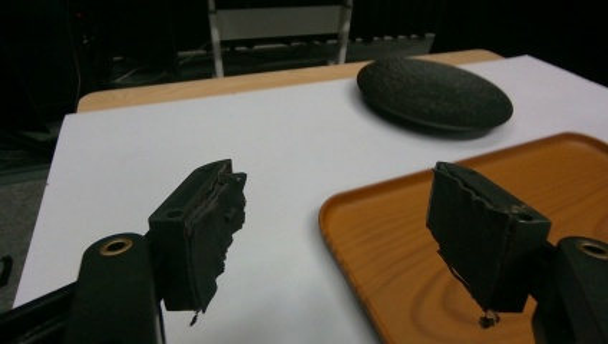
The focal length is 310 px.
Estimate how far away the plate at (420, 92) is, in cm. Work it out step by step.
Actual span ≈ 20.4 cm
Edges: (358, 82), (512, 108)
Span in the image = √((512 − 358)² + (108 − 82)²) = 156 px
Depth = focal length × actual span / span in the image = 310 × 20.4 / 156 = 40.5 cm
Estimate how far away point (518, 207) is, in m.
0.071
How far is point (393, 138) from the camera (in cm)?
37.3
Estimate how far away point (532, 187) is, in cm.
31.7
